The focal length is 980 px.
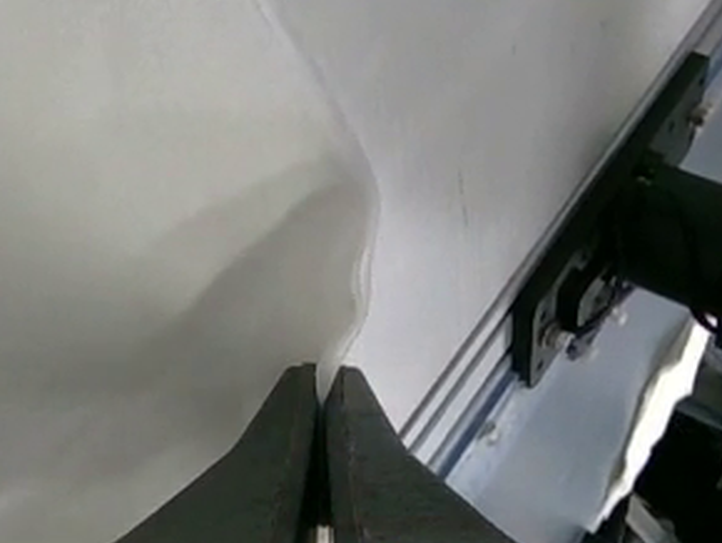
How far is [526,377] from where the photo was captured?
1.577 feet

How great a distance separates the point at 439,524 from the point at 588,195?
1.358ft

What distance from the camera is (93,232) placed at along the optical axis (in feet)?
0.57

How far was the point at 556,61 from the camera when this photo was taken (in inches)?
14.62

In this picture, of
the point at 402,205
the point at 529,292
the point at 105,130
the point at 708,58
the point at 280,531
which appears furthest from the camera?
the point at 708,58

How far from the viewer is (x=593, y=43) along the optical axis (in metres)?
0.40

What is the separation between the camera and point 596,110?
0.44 metres

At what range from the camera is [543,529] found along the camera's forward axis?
0.72 m

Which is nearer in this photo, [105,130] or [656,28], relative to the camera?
[105,130]

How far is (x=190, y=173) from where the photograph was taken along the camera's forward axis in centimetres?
18.5

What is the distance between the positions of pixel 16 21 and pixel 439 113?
171 mm

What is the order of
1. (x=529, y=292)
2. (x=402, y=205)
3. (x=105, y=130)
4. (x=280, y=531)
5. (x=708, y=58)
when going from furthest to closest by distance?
(x=708, y=58), (x=529, y=292), (x=402, y=205), (x=105, y=130), (x=280, y=531)

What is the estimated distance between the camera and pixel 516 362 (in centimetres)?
47.5

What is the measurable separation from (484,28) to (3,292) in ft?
0.60

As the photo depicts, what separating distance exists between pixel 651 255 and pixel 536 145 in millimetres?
131

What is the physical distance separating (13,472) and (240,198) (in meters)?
0.07

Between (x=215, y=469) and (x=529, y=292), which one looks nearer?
(x=215, y=469)

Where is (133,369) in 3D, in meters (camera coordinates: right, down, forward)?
(-0.047, 0.020, 0.196)

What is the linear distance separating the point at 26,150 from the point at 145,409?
0.07m

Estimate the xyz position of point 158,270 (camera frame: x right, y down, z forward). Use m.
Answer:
(-0.041, 0.000, 0.189)

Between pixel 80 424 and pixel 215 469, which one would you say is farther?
pixel 80 424

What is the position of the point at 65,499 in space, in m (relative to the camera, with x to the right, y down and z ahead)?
(-0.061, 0.047, 0.197)

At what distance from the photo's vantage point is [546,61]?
1.183 ft
